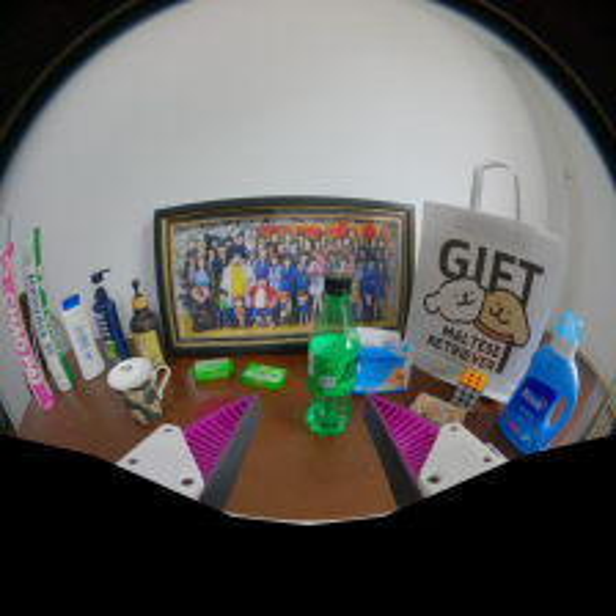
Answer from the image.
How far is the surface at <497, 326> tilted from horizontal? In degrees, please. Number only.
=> 85
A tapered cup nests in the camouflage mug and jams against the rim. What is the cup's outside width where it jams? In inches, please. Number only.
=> 3
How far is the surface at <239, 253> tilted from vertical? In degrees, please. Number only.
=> 14
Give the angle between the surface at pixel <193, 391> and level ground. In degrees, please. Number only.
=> 0
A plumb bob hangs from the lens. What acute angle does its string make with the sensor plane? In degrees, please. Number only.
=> 22
